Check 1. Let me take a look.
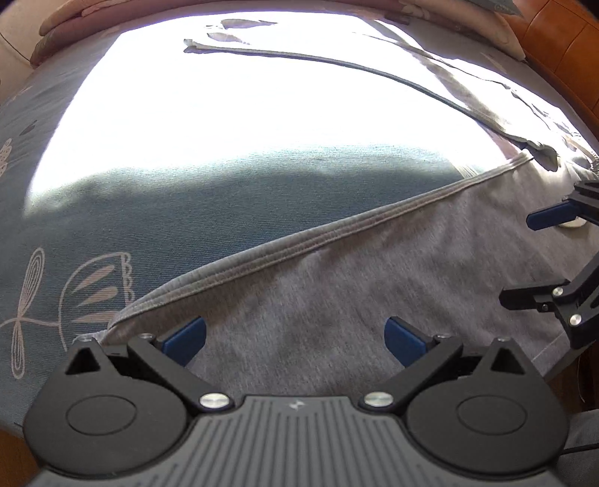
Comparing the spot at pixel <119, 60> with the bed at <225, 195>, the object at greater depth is the spot at pixel <119, 60>.
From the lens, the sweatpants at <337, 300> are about 19.7 cm away.
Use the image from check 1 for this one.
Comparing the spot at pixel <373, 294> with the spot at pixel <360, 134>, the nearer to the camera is the spot at pixel <373, 294>.
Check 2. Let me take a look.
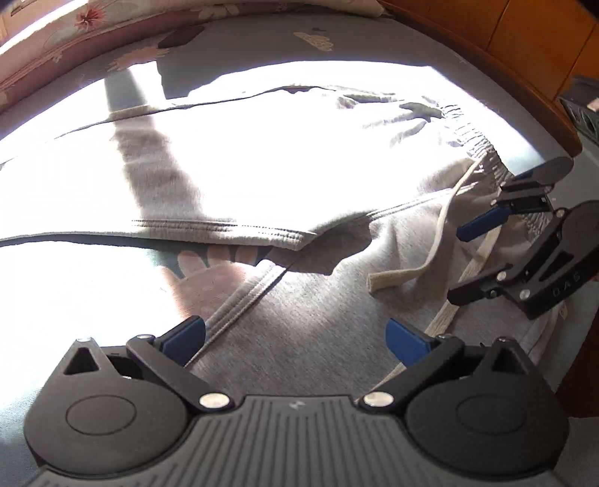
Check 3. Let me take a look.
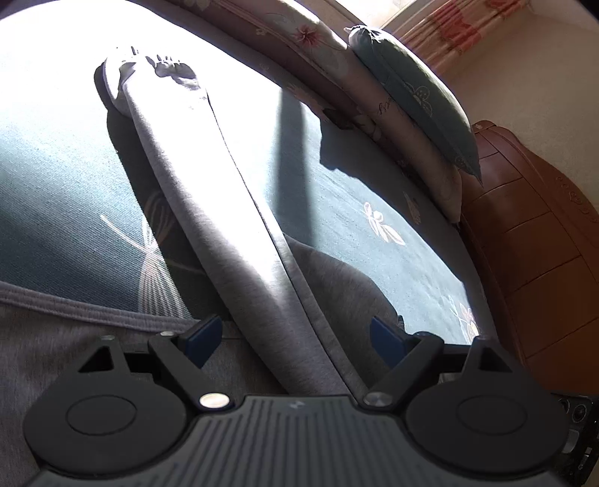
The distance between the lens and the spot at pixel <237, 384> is 16.5 cm.
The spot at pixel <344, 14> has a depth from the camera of 160.4 cm.
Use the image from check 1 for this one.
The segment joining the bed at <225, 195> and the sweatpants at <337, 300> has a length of 12.9 cm.
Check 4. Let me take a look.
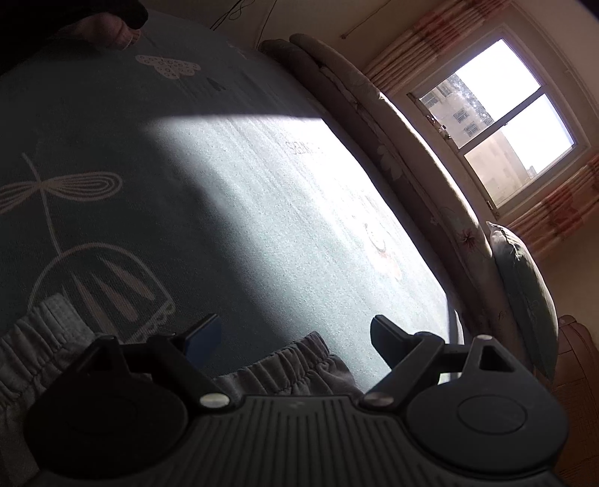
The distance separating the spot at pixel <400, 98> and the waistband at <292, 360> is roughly 253.1 cm.
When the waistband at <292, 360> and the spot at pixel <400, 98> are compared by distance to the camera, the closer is the waistband at <292, 360>.
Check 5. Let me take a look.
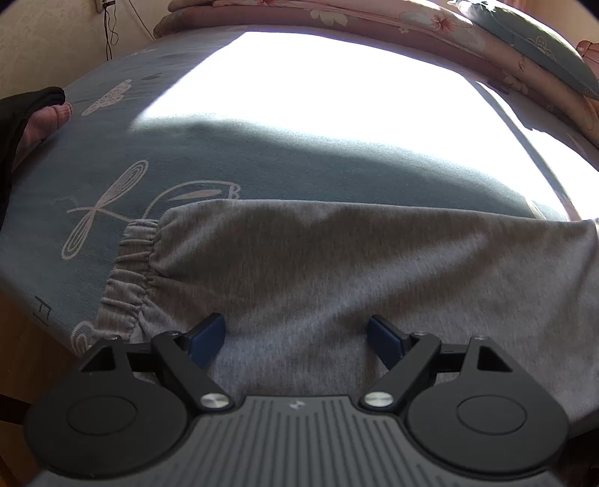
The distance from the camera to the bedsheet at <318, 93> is 32.6 cm.
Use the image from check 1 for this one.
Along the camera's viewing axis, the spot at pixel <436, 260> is 21.9 cm out.
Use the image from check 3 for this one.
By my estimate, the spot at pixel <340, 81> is 72.5 cm from the camera.
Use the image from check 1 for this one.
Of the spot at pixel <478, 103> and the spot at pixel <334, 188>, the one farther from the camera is the spot at pixel <478, 103>.
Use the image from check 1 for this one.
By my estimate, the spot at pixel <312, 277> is 20.3 cm from the camera.
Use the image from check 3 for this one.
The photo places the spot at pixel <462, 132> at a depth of 80.5 cm.
